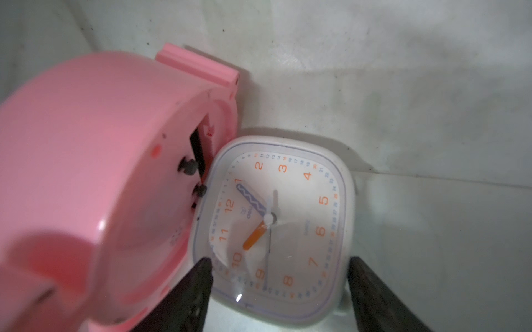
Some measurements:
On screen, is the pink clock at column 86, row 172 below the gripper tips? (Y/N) N
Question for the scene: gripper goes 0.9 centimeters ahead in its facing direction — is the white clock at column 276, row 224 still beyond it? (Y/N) Y
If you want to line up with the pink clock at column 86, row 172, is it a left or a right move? Left
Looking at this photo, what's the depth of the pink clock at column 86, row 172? About 5.6 centimeters
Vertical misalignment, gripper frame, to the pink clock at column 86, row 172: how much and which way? Up 6.0 centimeters
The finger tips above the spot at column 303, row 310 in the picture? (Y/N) Y
